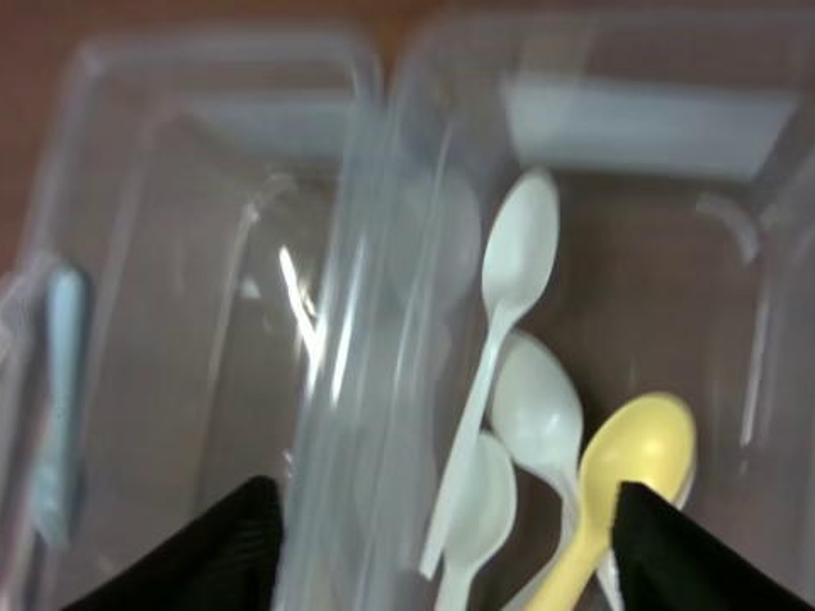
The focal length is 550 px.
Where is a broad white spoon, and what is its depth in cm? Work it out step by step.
Pixel: (483, 518)
Edge pixels: (453, 519), (507, 534)
Size in pixels = √((507 − 453)² + (534 − 519)²) = 56 px
Real size ≈ 2.3 cm
Distance = focal length × real size / size in pixels = 550 × 2.3 / 56 = 22.6 cm
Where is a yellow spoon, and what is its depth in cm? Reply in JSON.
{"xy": [642, 448], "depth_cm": 18.9}
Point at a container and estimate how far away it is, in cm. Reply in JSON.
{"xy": [269, 209], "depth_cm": 28.5}
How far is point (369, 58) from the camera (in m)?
0.279
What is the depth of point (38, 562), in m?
0.301
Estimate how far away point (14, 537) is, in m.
0.309
